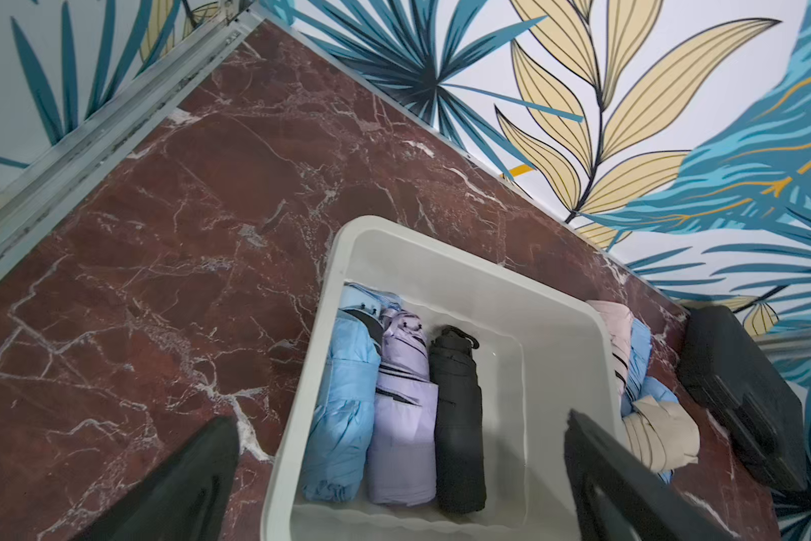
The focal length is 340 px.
Measure the gap from the fingertips to the storage box near 545,365. Use cm. 34.6
